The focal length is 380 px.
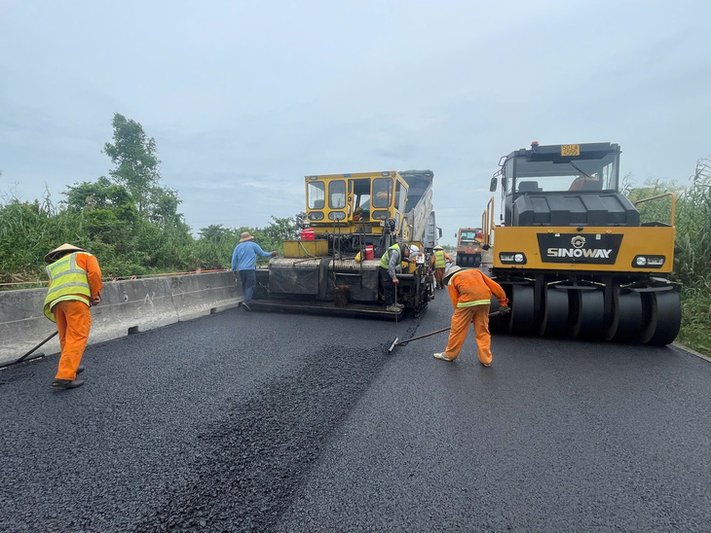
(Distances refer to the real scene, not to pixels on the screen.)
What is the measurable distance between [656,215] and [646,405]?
27.7ft

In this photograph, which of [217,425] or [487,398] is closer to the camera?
[217,425]

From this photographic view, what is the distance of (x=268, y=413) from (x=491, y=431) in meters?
1.67

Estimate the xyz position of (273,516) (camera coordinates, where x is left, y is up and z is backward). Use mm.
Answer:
(406, -1238, -1870)

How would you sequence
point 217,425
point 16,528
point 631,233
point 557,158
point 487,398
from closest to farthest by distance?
point 16,528 < point 217,425 < point 487,398 < point 631,233 < point 557,158

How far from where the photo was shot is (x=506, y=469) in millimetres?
2279

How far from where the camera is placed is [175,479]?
214 cm

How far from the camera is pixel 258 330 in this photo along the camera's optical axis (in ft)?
18.8

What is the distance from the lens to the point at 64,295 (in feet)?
11.4

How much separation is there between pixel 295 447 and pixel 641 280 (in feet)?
16.9

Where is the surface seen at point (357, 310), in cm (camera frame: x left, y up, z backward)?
(-4, -78, -666)

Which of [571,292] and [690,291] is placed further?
[690,291]

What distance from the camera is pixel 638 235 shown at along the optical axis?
4.83m

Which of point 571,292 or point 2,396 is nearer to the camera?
point 2,396

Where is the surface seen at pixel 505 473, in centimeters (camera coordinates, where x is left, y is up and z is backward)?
(-88, -122, -224)

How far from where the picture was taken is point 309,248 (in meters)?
7.69

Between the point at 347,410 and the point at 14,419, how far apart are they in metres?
2.48

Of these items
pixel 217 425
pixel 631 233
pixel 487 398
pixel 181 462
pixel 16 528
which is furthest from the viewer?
pixel 631 233

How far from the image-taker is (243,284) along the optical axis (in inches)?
292

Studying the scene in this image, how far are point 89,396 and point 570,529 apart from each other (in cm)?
359

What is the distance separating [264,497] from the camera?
201 cm

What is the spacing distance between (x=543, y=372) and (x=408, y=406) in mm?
1772

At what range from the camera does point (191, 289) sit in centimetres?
679
